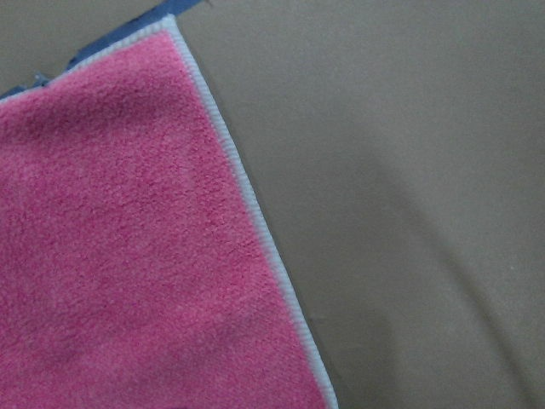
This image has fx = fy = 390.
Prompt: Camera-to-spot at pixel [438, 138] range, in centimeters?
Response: About 18.5 cm

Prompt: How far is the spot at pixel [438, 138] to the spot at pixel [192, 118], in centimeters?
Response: About 11.8 cm

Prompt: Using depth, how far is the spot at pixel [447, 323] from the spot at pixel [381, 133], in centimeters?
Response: About 9.3 cm

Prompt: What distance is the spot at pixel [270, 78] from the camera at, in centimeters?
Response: About 19.3 cm

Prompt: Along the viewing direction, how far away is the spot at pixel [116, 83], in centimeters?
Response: About 19.5 cm

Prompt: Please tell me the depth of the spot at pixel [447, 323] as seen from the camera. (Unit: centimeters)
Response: About 18.1 cm

